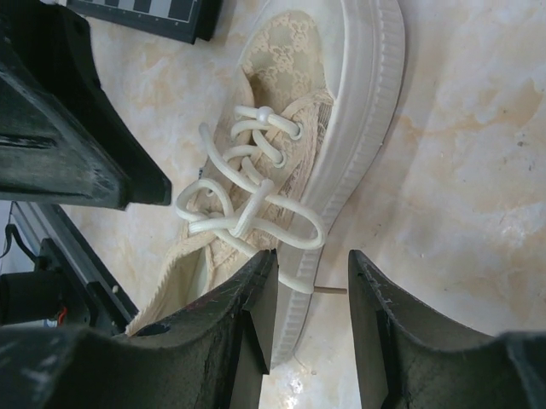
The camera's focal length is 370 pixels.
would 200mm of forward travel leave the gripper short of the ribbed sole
Nope.

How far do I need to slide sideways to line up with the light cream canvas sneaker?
9mm to the left.

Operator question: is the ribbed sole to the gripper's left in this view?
Nope.

